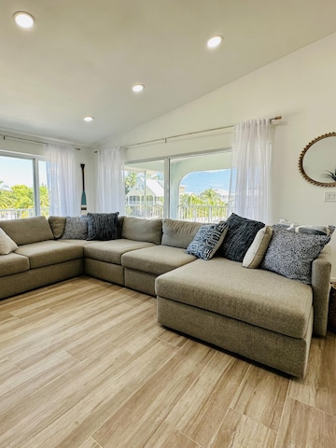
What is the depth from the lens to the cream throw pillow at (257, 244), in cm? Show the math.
Edge pixels: (269, 225), (247, 268)
Actual span parallel to the image plane ≈ 43.5 cm
Apparent span = √((269 − 247)² + (268 − 225)²) = 48 px
Focal length ≈ 240 px
Distance from the camera = focal length × actual span ÷ apparent span = 240 × 43.5 ÷ 48 = 217.5 cm
